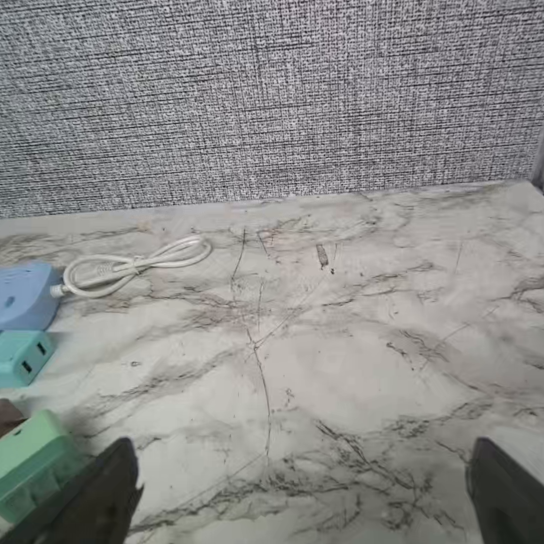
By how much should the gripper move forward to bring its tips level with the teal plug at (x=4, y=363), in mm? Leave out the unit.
141
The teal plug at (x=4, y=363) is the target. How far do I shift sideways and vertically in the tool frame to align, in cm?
23.0 to the left / 9.2 down
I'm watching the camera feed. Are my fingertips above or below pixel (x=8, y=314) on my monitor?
below
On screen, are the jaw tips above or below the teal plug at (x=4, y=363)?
below
